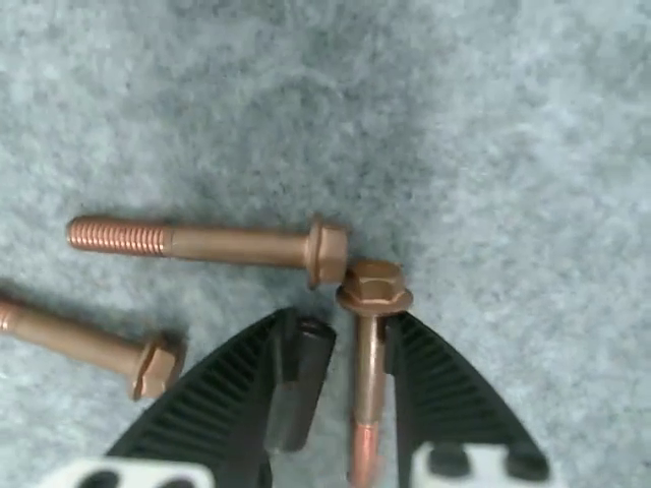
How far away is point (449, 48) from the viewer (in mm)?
114

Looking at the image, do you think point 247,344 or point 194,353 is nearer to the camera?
point 247,344

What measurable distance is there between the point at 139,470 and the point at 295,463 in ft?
0.299

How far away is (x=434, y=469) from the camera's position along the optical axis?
0.246 ft

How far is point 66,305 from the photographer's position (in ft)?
0.445

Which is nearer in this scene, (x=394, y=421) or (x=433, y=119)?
(x=433, y=119)

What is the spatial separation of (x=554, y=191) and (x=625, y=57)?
3.7 centimetres

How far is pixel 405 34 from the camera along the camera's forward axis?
4.47 inches

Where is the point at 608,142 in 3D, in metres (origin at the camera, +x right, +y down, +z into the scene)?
(0.075, -0.027, 0.122)

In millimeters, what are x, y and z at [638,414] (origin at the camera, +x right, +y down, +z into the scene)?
(102, 55, 148)

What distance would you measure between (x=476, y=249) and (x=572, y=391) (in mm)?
59

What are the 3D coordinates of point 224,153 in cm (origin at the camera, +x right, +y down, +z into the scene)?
(-2.6, -2.4, 12.2)

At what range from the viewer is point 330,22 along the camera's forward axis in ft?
0.370

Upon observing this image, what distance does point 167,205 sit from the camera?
4.97 inches

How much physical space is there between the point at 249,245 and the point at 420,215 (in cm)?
4.8

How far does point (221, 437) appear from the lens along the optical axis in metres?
0.085

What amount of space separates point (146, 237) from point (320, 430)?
3.25 inches

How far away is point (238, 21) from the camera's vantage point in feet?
0.370

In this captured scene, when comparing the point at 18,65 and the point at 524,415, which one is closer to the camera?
the point at 18,65

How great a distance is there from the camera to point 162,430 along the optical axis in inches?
3.34

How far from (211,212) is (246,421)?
0.194ft
